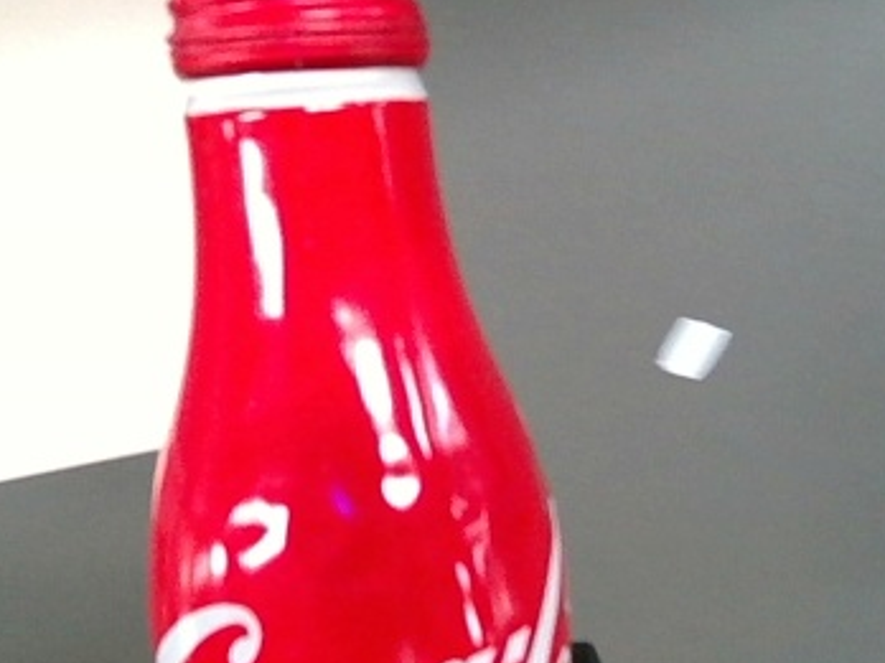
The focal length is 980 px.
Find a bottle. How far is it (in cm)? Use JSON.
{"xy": [362, 616], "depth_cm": 9.3}
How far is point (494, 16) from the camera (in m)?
0.484
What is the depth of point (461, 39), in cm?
48.7
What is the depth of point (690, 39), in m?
0.482
